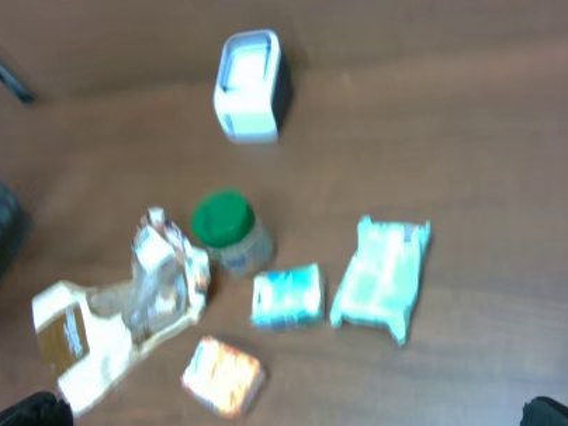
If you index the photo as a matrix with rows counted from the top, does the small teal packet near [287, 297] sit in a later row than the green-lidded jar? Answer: Yes.
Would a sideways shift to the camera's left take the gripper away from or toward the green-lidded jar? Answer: Toward.
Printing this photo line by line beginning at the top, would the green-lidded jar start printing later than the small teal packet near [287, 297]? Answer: No.
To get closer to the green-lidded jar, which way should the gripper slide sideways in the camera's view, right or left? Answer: Left.
